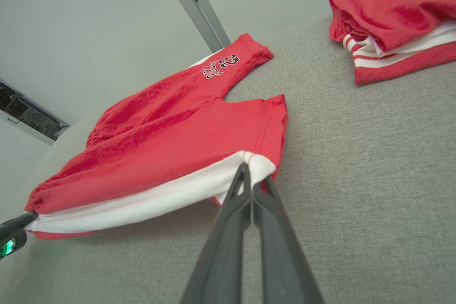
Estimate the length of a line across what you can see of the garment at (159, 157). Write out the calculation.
Actual size ≈ 32.3 cm
Opposite edges: (27, 229), (267, 99)
Size in the image = √((267 - 27)² + (229 - 99)²) = 273 px
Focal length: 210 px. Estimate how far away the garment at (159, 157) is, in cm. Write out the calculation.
Distance from the camera = focal length · actual size / size in the image = 210 · 32.3 / 273 = 24.8 cm
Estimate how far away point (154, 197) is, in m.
0.19
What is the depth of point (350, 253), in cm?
13.3
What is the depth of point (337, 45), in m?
0.25
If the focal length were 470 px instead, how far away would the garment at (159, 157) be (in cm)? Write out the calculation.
Distance from the camera = focal length · actual size / size in the image = 470 · 32.3 / 273 = 55.6 cm
